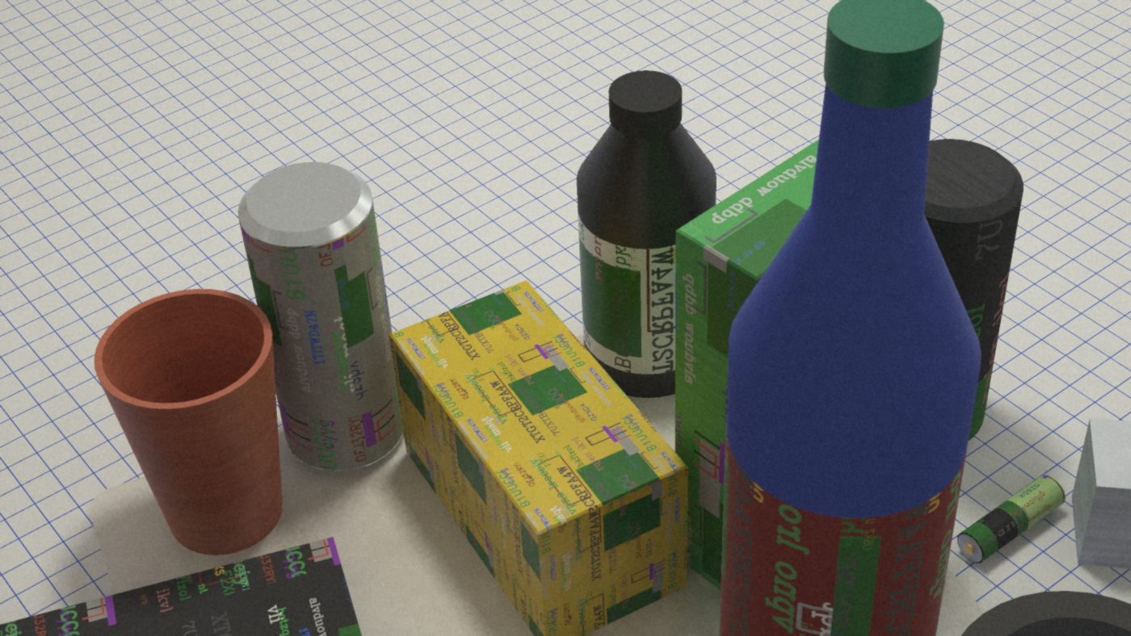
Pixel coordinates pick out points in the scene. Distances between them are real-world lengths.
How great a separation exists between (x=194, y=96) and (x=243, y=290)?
0.178 meters

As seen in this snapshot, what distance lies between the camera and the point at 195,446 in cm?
66.1

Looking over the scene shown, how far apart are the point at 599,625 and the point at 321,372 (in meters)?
0.153

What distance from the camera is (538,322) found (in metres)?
0.708

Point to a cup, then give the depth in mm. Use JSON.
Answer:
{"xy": [207, 438], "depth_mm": 659}

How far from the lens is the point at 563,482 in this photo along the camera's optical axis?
2.101ft

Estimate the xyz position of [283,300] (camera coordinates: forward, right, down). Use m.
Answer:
(0.679, -0.112, -0.007)

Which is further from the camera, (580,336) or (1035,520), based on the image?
(580,336)

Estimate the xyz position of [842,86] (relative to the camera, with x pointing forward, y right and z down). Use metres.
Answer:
(0.448, 0.072, -0.060)

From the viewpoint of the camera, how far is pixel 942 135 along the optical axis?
3.002 feet

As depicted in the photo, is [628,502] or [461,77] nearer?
[628,502]

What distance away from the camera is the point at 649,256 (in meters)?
0.718

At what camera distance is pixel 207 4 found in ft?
3.429

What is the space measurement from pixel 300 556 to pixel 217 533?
3.8 centimetres

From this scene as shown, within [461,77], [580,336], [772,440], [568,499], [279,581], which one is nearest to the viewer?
[772,440]

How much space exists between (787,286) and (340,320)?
0.246 meters

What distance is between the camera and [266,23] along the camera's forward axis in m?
1.026

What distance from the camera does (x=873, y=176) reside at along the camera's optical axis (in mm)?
461
